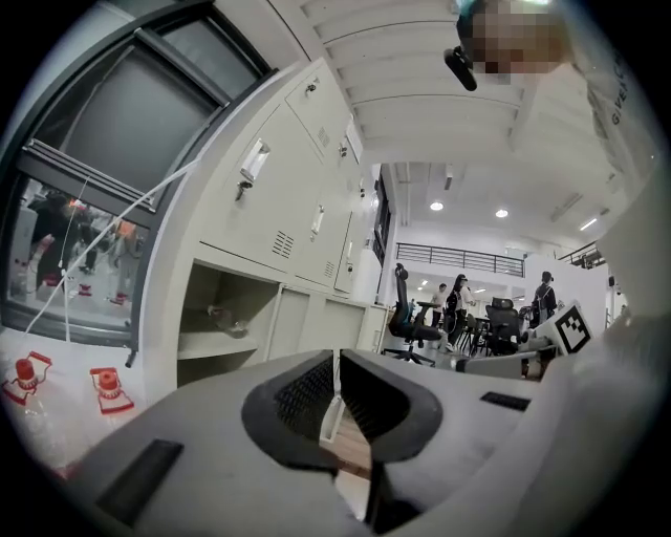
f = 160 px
In camera coordinates, the point at column 236, row 236 has a depth of 30.0 cm.
In this image, the depth of the point at column 324, row 274 is roughly 65.6 cm.
For the point at column 310, row 298 versus the point at column 343, row 230, closer to the camera is the point at column 310, row 298.
The point at column 243, row 216 is at a depth of 30.6 cm.
